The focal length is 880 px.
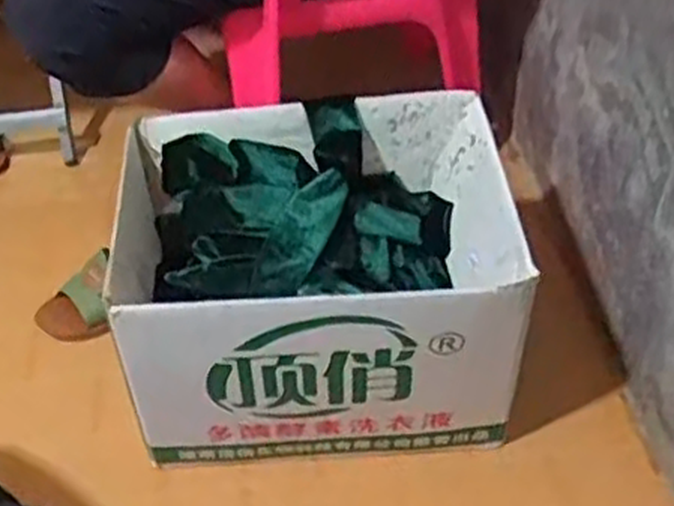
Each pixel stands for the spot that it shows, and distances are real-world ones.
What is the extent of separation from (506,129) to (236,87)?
454mm

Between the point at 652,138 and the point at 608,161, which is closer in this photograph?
the point at 652,138

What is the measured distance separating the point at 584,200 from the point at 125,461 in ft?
1.955

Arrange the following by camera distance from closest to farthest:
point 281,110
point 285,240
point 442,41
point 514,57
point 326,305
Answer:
1. point 326,305
2. point 285,240
3. point 281,110
4. point 442,41
5. point 514,57

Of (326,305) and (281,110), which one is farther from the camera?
(281,110)

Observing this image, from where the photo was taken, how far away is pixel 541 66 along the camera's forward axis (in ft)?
3.697

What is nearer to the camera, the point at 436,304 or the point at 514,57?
the point at 436,304

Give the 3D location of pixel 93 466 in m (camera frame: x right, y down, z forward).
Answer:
(-0.263, 0.231, 0.932)

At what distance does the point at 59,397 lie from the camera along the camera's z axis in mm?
983

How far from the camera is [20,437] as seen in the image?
957 millimetres

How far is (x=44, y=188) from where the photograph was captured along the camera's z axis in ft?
3.976

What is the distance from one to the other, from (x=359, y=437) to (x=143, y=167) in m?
0.362

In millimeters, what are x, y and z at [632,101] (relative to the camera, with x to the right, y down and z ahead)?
(291, -150, 893)

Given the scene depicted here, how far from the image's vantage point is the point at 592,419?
955 mm

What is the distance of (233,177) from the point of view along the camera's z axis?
35.02 inches

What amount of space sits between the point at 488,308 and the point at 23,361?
1.858 feet

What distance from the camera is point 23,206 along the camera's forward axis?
3.922ft

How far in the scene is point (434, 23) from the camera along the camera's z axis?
1022 mm

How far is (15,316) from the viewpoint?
105.3 cm

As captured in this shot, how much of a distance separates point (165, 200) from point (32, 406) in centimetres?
28.8

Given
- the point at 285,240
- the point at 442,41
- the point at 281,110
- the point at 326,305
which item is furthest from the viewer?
the point at 442,41

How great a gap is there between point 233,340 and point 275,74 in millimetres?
338

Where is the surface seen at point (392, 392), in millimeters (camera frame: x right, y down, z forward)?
(52, 133, 841)
